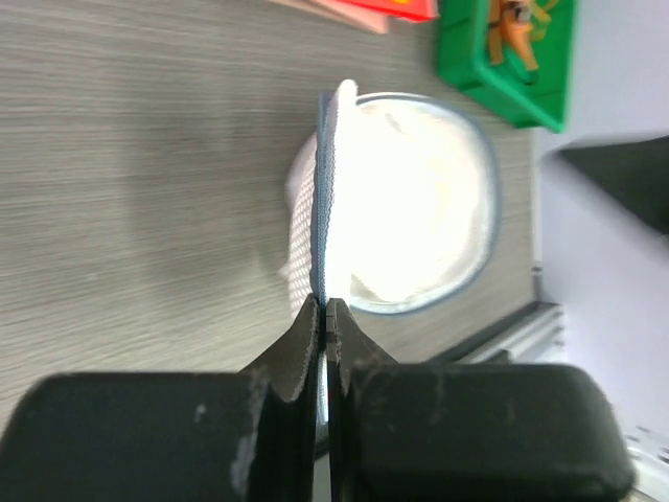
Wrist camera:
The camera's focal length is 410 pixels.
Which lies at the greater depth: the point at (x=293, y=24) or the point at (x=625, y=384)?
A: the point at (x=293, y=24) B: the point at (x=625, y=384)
B: the point at (x=625, y=384)
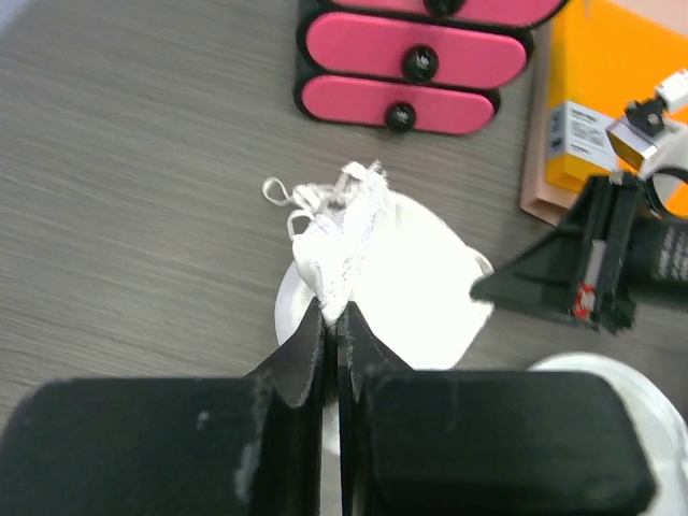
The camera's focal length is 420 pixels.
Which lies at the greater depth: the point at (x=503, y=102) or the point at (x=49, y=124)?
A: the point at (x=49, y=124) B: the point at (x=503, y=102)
B: the point at (x=503, y=102)
